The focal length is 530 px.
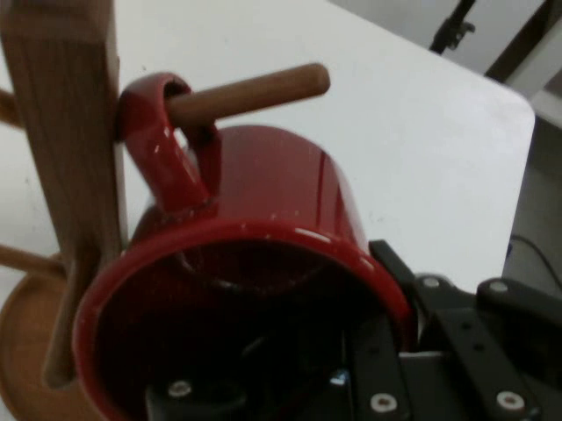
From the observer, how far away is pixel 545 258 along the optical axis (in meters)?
1.21

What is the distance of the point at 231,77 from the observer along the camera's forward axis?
523mm

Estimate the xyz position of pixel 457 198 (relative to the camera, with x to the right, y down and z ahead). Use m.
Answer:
(0.171, -0.011, 0.518)

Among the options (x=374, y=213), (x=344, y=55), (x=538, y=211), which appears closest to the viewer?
(x=374, y=213)

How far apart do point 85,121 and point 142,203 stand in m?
0.28

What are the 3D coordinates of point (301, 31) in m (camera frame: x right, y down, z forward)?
(0.022, -0.193, 0.575)

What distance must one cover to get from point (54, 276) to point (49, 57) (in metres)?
0.15

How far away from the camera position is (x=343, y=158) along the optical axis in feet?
1.67

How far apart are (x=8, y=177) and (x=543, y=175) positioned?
1.25 meters

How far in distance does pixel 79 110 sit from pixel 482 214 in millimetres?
439

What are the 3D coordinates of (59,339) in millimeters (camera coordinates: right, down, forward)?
(-77, 45, 187)

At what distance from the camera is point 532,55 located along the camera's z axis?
103.7cm

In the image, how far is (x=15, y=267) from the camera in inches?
9.64

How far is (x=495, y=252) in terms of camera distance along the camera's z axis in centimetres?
49.7

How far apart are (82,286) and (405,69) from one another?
46.6 cm

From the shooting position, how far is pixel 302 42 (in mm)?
568

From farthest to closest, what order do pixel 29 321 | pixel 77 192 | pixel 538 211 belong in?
pixel 538 211 > pixel 29 321 > pixel 77 192

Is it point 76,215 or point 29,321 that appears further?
point 29,321

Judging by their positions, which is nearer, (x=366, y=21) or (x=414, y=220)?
(x=414, y=220)

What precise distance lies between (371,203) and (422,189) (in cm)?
5.9

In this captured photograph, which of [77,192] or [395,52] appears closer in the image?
[77,192]

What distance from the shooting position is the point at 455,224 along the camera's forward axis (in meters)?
0.50

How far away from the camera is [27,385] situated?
347mm
